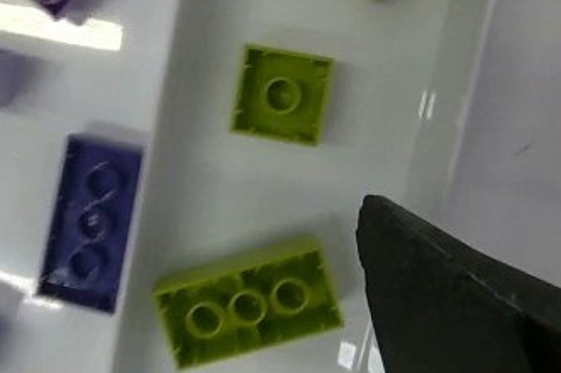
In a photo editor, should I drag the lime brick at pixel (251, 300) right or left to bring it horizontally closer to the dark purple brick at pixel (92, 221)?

left

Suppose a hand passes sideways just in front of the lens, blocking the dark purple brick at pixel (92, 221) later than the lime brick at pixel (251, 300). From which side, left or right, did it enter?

right

